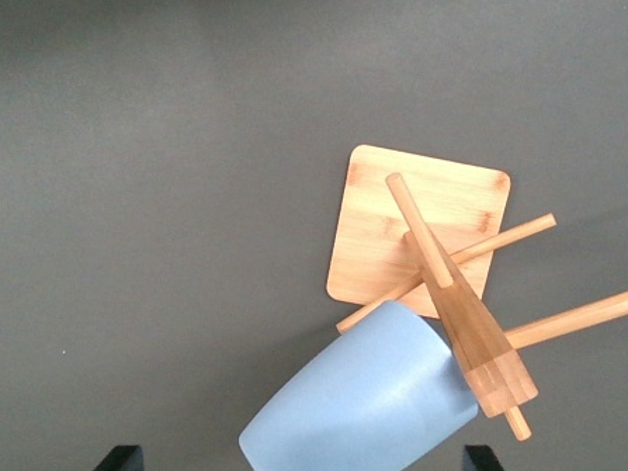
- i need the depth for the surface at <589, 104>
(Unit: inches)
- Roughly 20.7 inches from the viewpoint.
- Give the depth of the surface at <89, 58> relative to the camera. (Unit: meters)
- Around 0.551 meters.
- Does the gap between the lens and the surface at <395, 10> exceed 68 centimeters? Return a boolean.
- False
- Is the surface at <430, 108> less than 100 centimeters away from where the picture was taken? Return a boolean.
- True
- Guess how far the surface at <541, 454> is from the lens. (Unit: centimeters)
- Looks like 59.0 centimeters.
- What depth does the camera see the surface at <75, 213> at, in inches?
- About 22.8 inches from the camera.
